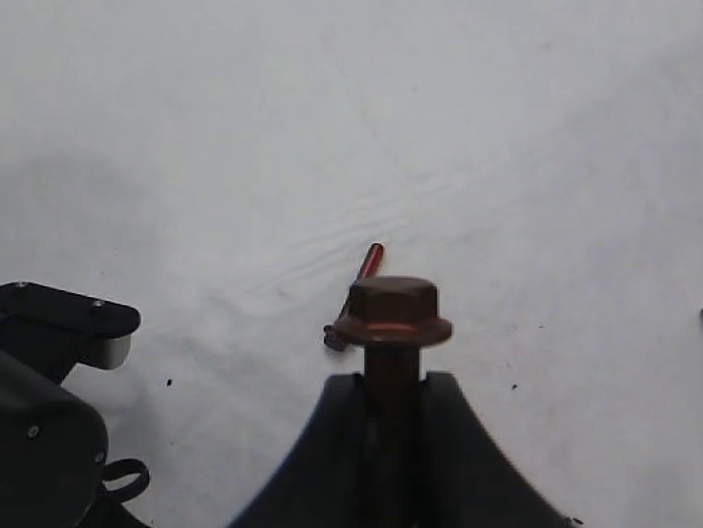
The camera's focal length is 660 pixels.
Camera distance of point (184, 444)?
15.5 inches.
Camera distance of point (266, 182)?
17.8 inches.
Camera distance of point (3, 82)?
19.0 inches.
Camera distance of the copper bolt at pixel (389, 317)?
4.0 inches.
Camera distance of point (124, 480)?
15.2 inches.
